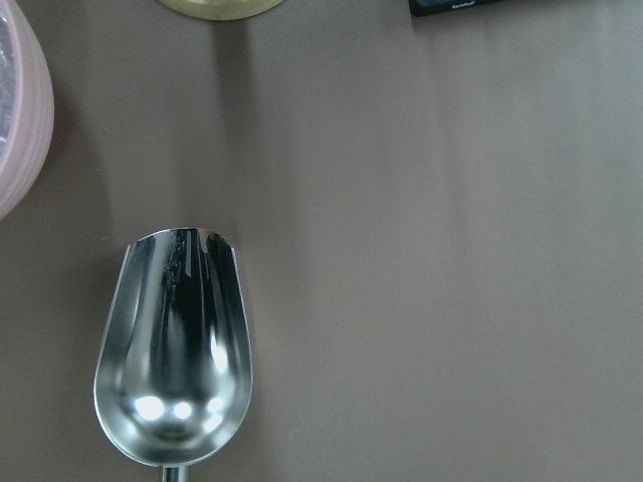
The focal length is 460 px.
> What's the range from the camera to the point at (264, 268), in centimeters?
I'd say 32.8 centimeters.
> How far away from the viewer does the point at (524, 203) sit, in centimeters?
It's about 33.3 centimeters away.
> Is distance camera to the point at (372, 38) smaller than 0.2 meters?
no
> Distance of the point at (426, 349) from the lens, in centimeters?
Estimated at 33.3 centimeters.
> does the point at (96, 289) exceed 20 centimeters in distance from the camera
yes
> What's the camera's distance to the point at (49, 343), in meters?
It's 0.324 meters away.
